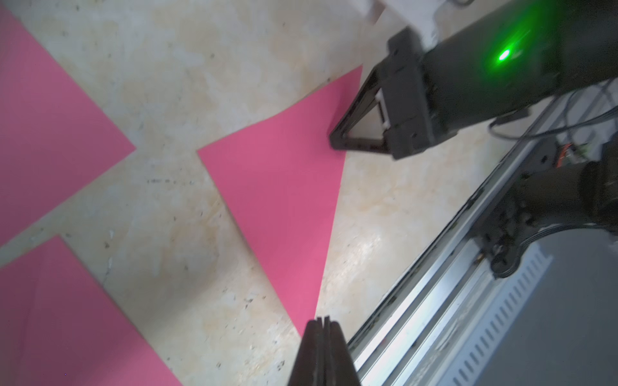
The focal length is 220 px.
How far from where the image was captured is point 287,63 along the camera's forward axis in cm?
21.9

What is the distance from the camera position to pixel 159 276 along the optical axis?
0.175 metres

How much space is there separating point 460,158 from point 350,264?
7.39 inches

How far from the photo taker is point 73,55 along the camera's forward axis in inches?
6.81

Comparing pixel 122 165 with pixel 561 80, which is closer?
pixel 561 80

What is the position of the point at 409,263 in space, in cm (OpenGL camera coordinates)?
(10.5, -6.4, -23.7)

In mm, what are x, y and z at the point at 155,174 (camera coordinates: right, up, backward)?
(-133, 21, -181)

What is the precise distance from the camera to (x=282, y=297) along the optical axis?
0.652 ft

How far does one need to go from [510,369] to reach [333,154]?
0.313 m

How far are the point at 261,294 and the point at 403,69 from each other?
0.639ft

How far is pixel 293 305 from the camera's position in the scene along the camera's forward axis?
201 mm

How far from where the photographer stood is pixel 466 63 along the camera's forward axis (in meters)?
0.123

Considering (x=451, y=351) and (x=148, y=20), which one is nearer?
(x=148, y=20)

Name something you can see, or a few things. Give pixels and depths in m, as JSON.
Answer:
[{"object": "metal rail", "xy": [434, 266], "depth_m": 0.242}]

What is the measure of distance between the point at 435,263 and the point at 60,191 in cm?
34.5

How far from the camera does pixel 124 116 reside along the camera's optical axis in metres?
0.178

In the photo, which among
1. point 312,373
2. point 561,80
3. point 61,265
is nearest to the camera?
point 312,373

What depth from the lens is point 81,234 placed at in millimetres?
164
